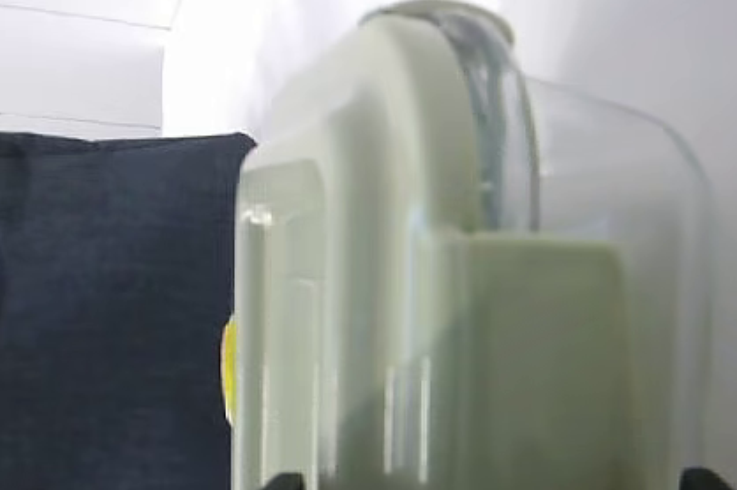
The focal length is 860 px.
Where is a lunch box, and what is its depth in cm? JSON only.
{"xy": [459, 399], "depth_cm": 8.9}
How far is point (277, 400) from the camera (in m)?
0.147
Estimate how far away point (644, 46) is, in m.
0.153
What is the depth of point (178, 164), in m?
0.424
